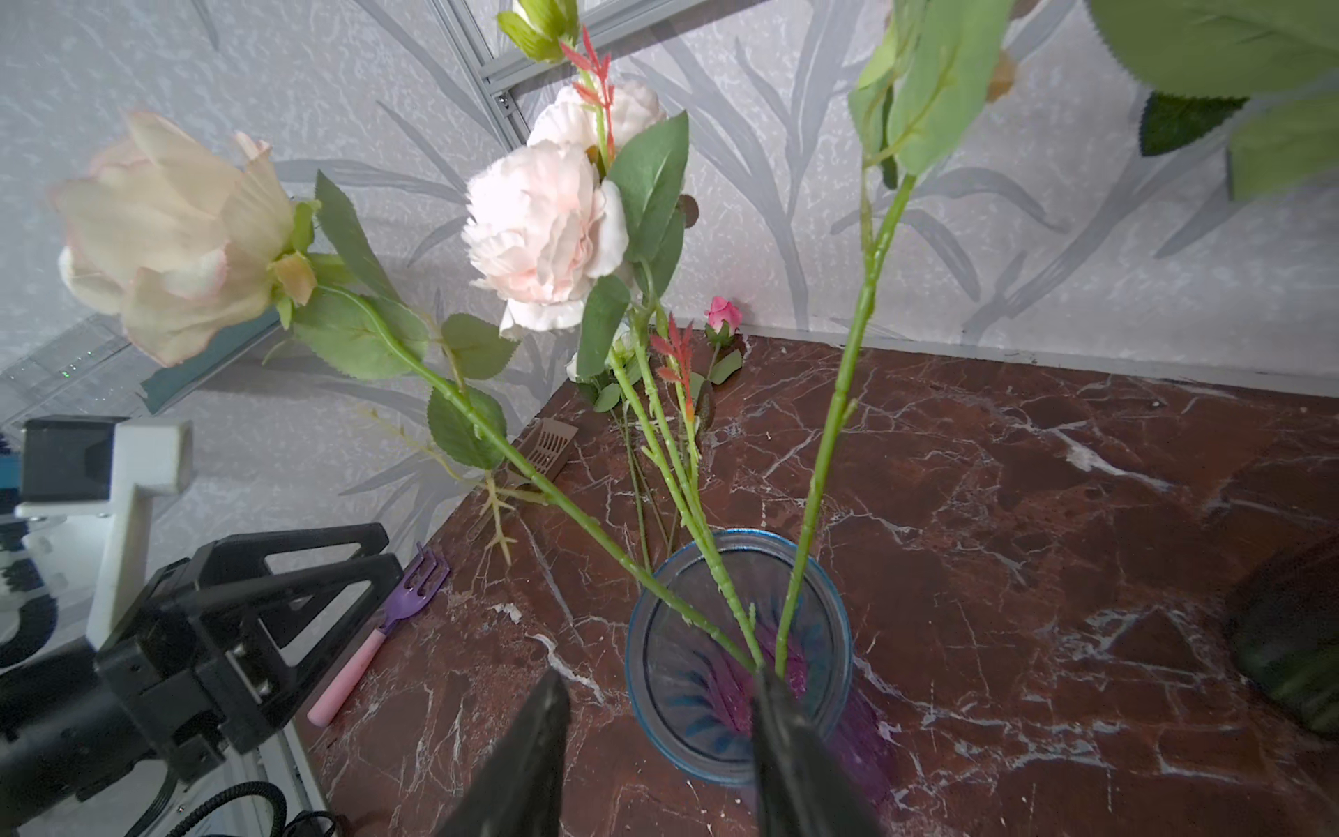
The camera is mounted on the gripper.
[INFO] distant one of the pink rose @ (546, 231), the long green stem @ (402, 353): long green stem
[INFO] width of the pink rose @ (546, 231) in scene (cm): 6
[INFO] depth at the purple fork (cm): 64
